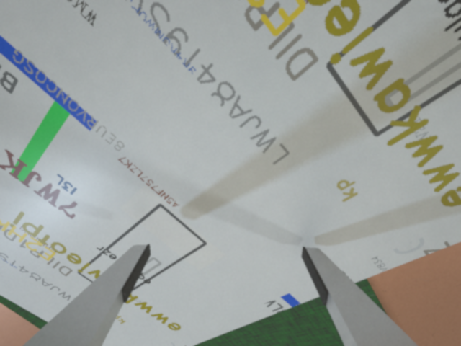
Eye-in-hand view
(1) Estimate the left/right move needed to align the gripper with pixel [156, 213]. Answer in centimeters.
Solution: left 3.5 cm
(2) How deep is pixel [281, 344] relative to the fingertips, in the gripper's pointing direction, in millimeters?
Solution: 23 mm
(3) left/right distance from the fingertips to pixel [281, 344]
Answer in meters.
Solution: right 0.036 m
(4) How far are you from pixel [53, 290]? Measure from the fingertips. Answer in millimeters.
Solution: 139 mm
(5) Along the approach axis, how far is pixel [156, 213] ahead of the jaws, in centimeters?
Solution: 1.1 cm
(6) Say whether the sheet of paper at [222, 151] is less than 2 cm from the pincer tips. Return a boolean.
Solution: false
